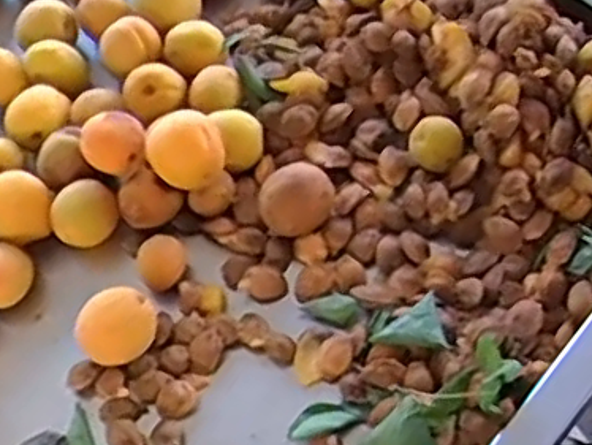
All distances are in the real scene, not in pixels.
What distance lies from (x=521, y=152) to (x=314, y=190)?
0.135 metres

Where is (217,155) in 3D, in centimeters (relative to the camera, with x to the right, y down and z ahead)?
(-5.0, -4.3, 59.6)

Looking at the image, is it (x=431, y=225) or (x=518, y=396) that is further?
(x=431, y=225)

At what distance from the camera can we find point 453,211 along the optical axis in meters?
0.585

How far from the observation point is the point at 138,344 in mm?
566

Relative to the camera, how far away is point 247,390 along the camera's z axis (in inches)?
22.30

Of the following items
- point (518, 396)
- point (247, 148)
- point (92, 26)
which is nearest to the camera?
point (518, 396)

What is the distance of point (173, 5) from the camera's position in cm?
68.9

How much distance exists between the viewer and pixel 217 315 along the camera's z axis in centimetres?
58.1

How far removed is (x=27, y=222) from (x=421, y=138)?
26.6 centimetres

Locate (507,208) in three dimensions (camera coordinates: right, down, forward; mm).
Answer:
(135, -9, 579)

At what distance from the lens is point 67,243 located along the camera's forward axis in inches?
24.19

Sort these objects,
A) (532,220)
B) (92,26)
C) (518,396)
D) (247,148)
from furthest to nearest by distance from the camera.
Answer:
(92,26), (247,148), (532,220), (518,396)

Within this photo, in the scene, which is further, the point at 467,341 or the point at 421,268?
the point at 421,268

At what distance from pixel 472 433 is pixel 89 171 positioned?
30.9 centimetres

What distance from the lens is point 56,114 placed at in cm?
64.6

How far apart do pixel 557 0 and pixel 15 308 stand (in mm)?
425

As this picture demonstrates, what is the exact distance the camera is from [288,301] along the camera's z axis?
59.1 cm

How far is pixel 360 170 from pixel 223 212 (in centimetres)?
9.7

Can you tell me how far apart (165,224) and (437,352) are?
203 millimetres

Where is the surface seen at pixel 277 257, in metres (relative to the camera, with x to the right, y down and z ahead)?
(-0.012, 0.023, 0.597)

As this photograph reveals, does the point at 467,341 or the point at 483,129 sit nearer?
the point at 467,341

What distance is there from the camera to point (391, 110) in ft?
2.130
